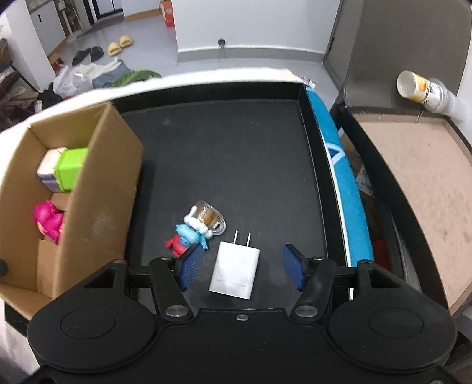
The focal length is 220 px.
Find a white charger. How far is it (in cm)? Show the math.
Pixel: (236, 273)
Endpoints: (215, 259), (256, 268)
Size in the image = sqrt((256 - 215)^2 + (268 - 259)^2) = 42 px
Actual size ≈ 3.8 cm
Distance = focal length * actual size / size in the image = 220 * 3.8 / 42 = 19.9 cm
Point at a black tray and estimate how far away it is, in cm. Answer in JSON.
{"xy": [224, 142], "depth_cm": 26.8}
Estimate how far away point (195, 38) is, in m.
1.041
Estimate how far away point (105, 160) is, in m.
0.166
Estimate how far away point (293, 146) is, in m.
0.264
